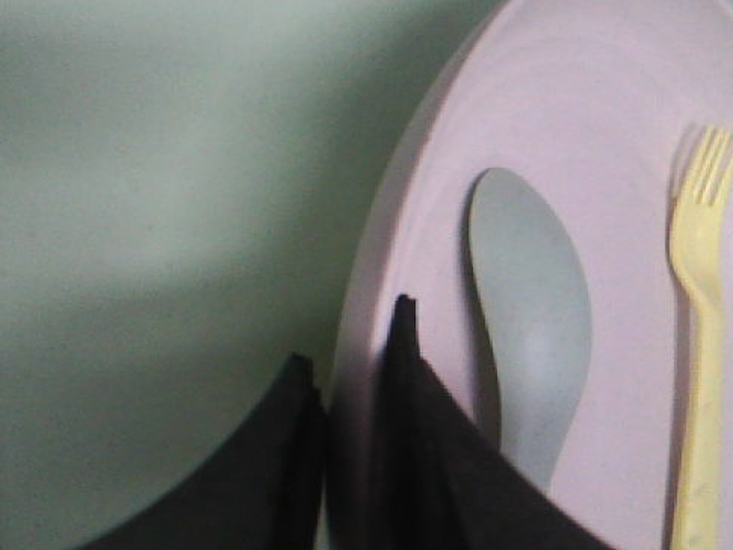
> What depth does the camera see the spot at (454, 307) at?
About 181 mm.
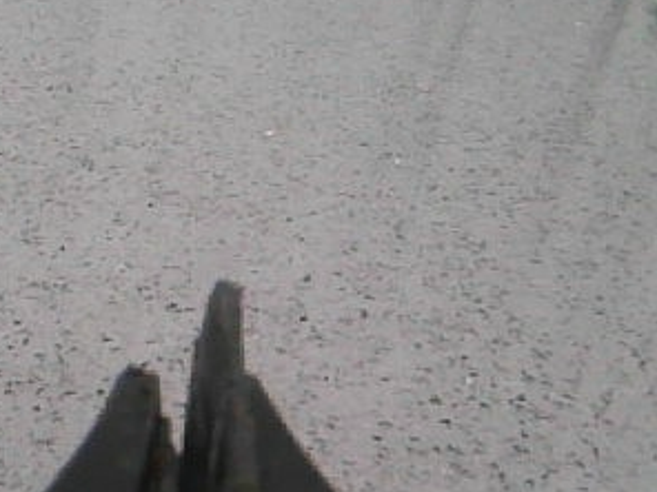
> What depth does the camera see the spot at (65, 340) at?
About 254 mm.
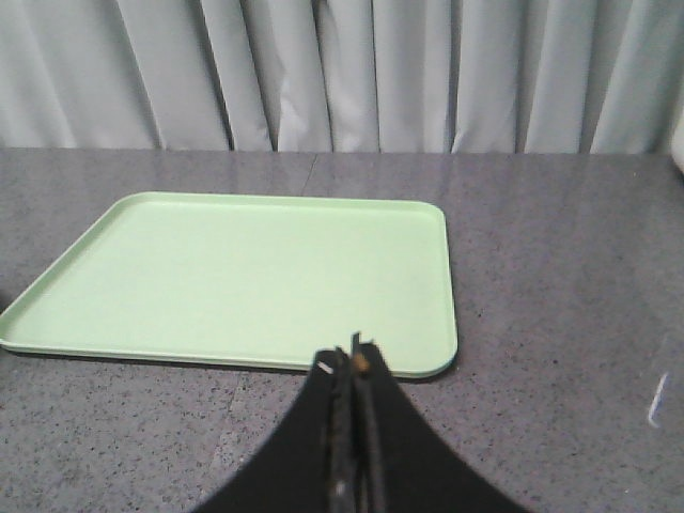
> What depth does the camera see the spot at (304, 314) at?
About 451 mm.
